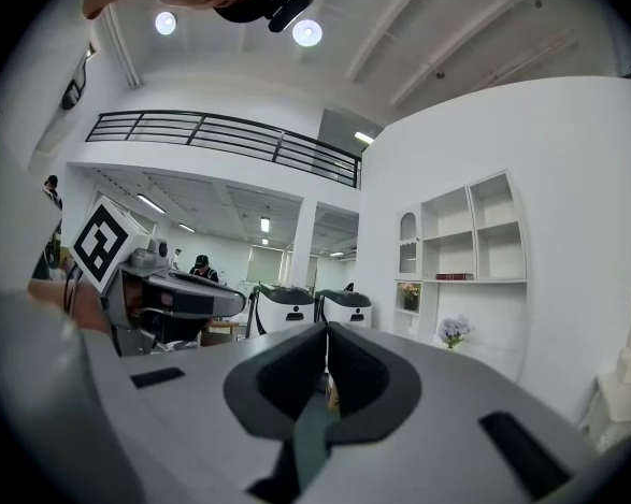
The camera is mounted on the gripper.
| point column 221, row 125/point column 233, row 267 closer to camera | point column 221, row 125 |
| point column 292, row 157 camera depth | 2.65m |
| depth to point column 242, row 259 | 6.69m |
